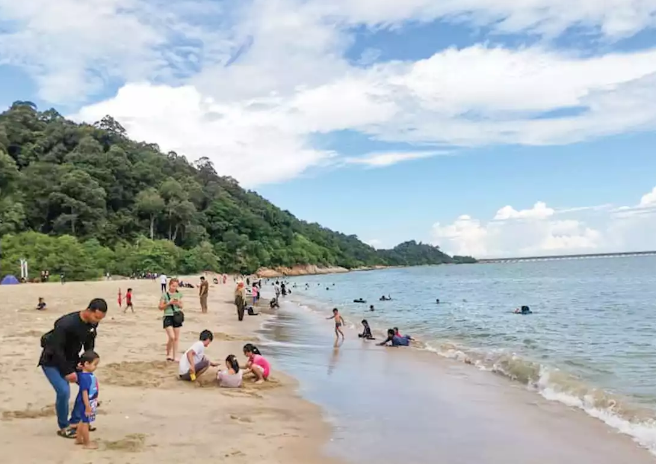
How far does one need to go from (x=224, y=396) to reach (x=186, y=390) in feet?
2.20

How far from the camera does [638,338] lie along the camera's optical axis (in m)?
21.2

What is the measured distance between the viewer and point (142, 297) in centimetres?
3499

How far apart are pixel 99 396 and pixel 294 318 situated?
19.9 meters

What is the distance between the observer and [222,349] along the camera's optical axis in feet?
50.3

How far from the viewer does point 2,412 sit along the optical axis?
287 inches

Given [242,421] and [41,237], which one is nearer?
[242,421]

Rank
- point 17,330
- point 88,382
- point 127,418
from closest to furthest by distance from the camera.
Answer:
point 88,382 < point 127,418 < point 17,330

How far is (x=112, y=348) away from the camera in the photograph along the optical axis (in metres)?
13.5

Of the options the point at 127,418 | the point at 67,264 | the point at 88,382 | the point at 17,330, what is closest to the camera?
the point at 88,382

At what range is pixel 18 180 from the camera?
78593mm

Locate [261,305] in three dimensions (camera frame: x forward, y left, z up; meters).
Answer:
(36.52, 4.14, -4.61)

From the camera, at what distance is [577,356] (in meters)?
17.2

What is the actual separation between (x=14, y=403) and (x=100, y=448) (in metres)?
2.42

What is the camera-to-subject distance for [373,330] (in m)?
24.4

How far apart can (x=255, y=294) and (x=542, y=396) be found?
26.5 m

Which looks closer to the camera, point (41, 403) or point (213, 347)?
point (41, 403)

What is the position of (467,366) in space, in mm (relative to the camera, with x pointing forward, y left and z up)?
(15087, -3621, -3511)

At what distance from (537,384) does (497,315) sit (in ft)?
67.7

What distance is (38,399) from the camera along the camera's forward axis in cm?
802

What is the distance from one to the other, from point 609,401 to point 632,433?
2.40 m

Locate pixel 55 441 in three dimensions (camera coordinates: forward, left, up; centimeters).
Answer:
(622, 287, -221)

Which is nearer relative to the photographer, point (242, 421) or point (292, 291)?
point (242, 421)
